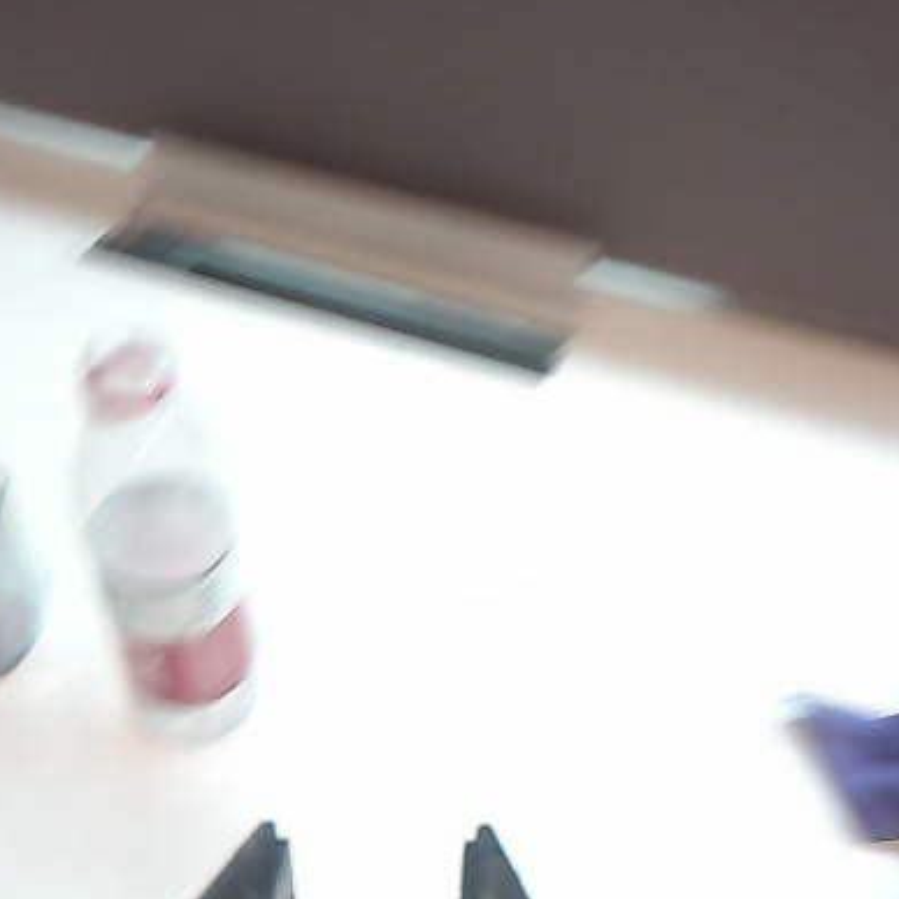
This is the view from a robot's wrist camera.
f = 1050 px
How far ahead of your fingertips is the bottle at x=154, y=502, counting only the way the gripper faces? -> 10.7 inches
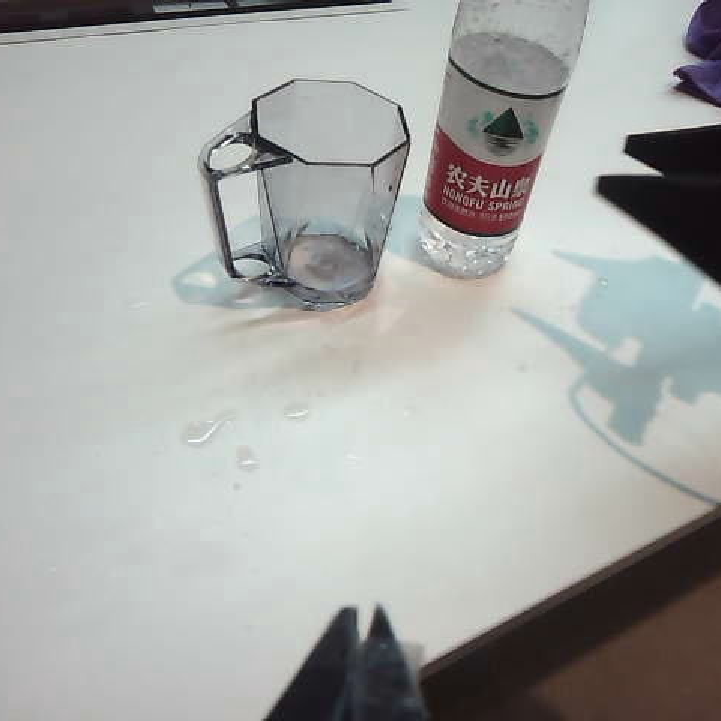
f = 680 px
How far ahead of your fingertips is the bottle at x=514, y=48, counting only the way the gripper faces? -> 12.5 inches
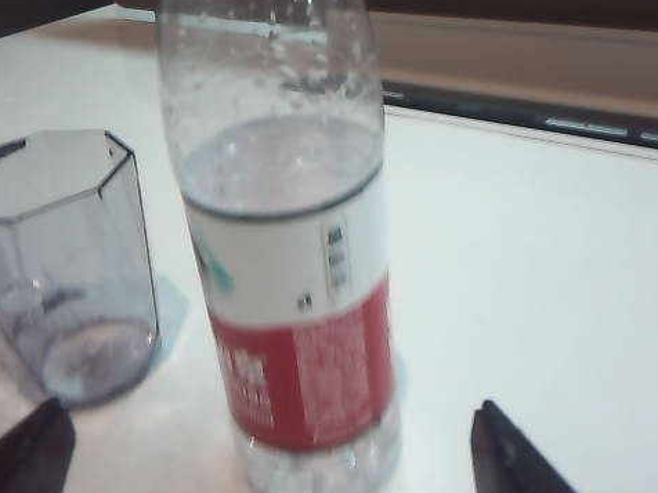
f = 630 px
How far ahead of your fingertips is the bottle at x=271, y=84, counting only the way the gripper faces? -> 3.1 inches
